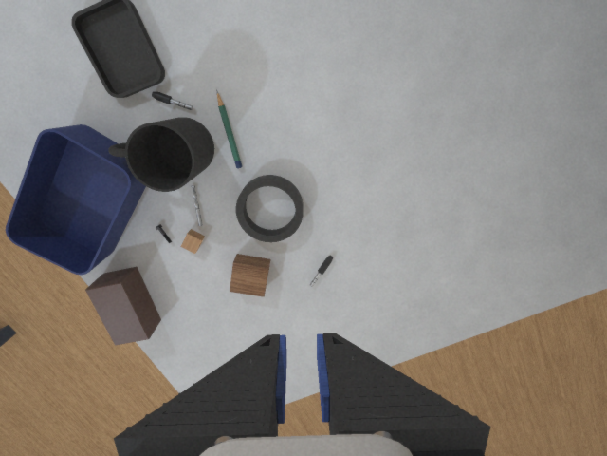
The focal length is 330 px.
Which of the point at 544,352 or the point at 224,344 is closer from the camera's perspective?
the point at 224,344

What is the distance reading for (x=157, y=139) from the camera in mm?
460

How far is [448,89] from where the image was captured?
17.55 inches

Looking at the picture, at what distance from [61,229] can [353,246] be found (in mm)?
457

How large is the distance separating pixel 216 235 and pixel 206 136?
155 millimetres

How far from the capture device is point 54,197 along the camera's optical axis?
49.7 cm

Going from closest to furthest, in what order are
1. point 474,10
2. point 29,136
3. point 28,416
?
point 474,10 < point 29,136 < point 28,416

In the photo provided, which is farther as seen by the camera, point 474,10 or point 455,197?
point 455,197

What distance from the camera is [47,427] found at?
185.0 centimetres

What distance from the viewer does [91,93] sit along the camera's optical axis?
447 millimetres

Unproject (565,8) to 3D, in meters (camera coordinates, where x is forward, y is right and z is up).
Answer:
(0.411, 0.324, 0.271)

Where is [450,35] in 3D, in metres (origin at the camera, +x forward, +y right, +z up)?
(0.422, 0.186, 0.244)

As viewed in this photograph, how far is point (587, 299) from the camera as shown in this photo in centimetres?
154.1

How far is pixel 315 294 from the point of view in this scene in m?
0.565

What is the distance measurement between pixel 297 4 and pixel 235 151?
0.649 ft

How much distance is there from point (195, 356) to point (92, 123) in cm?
42.3

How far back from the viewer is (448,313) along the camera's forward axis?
1.903 feet
